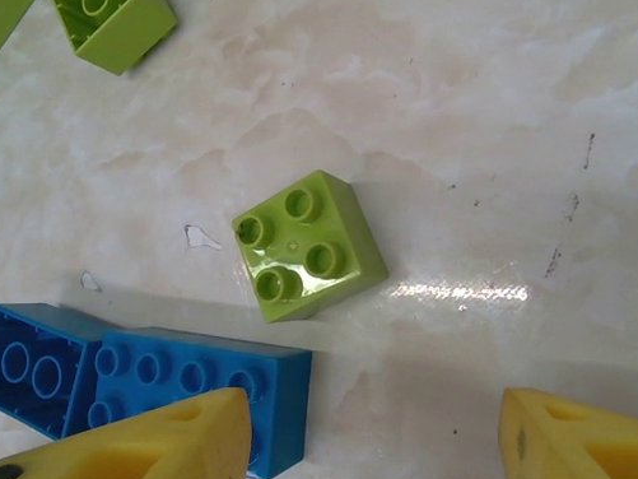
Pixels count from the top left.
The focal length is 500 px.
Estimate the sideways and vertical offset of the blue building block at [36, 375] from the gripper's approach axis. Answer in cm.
left: 10.9 cm and down: 4.1 cm
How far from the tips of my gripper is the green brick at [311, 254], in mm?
47 mm
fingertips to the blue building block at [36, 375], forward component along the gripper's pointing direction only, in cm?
5.5 cm
